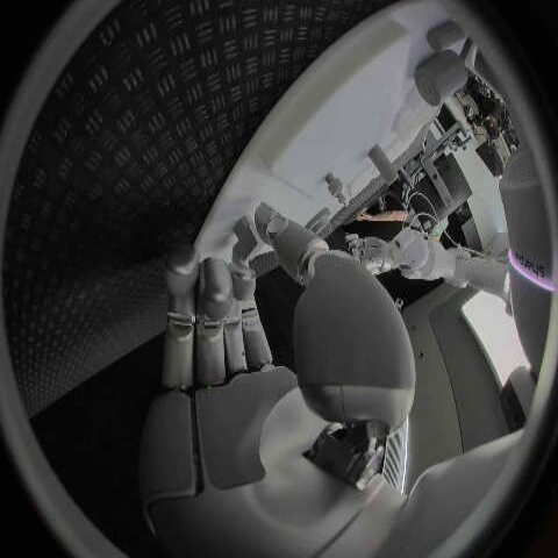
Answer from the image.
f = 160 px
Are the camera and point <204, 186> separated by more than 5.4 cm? yes
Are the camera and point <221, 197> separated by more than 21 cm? no
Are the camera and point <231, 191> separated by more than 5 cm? yes
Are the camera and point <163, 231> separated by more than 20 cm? no
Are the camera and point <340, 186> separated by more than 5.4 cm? yes
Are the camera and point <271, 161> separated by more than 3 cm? yes
